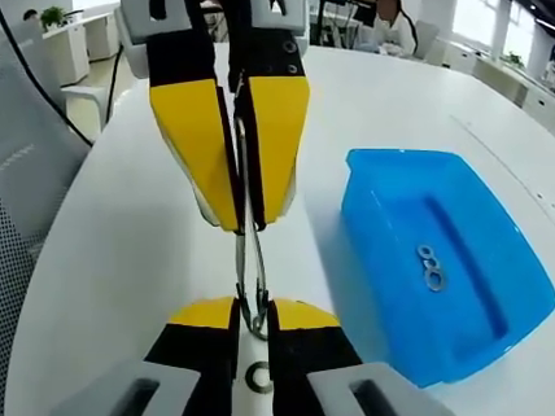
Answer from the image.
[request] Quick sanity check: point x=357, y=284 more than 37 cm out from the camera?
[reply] no
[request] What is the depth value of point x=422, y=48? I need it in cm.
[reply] 189.3 cm
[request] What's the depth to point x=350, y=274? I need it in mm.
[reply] 182 mm
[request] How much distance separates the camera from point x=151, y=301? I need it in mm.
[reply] 150 mm
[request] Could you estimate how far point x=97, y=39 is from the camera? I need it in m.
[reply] 2.719 m
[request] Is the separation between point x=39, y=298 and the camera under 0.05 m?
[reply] no
